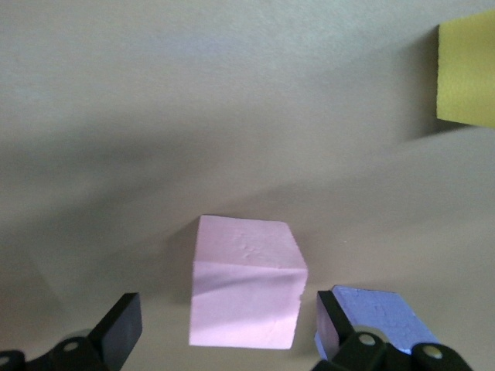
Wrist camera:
What side-to-side motion aligns the claw with the purple block at pixel (380, 308)?
a. left by 4.4 in
b. right by 4.4 in
Answer: b.
gripper pushed 1 in where it points... still short of the purple block at pixel (380, 308)?
a. Yes
b. No
Answer: a.
If I want the fingers aimed exactly at the loose pink cube at pixel (245, 294), how do I shift them without going forward?
Answer: right by 0.3 in and up by 0.0 in
What's the distance from my viewpoint to the loose pink cube at pixel (245, 294)?
a. 12.2 in
b. 6.5 in
Answer: b.
